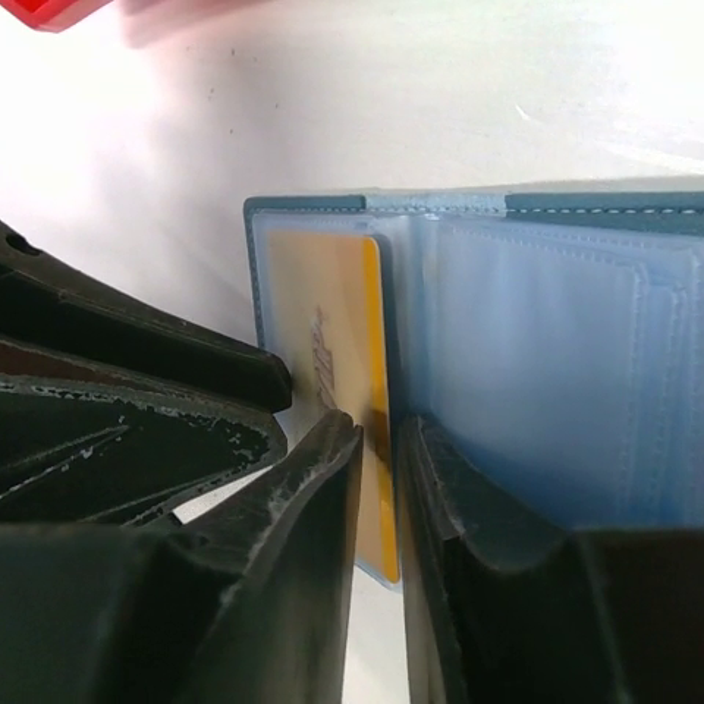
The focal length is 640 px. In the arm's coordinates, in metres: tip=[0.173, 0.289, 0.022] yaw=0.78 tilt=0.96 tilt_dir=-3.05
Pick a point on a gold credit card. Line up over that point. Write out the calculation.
Gold credit card: pixel (326, 299)
Where the gripper would land: (381, 425)
Gap right in the image ≈ -0.025 m
Gap up in the image ≈ 0.025 m
Image right, in the arm's axes = (cos(yaw), sin(yaw)) = (cos(0.78), sin(0.78)) = (0.711, 0.703)
Image up, in the arm's axes = (-sin(yaw), cos(yaw)) = (-0.703, 0.711)
Move = gap right × image right + gap up × image up = -0.025 × (0.711, 0.703) + 0.025 × (-0.703, 0.711) = (-0.035, 0.000) m
Goal = tip + move = (0.173, 0.289) + (-0.035, 0.000) = (0.138, 0.289) m
Length of the move = √((-0.035)² + 0.000²) = 0.035 m
Lined up before the move (within 0.02 m)? 0.035 ≥ 0.02, so no
